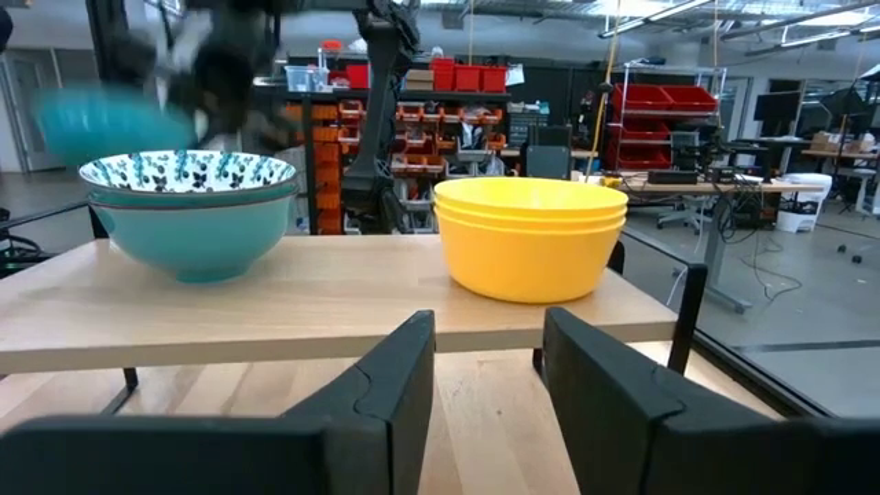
From the jaws, how far left or right is the tray at [330, 303] (cm)? Just the number. Positive means right. -7.7
Determine the axial distance between the fingertips and the tray at [330, 303]. Report lengths in cm. Just the number. 13.5
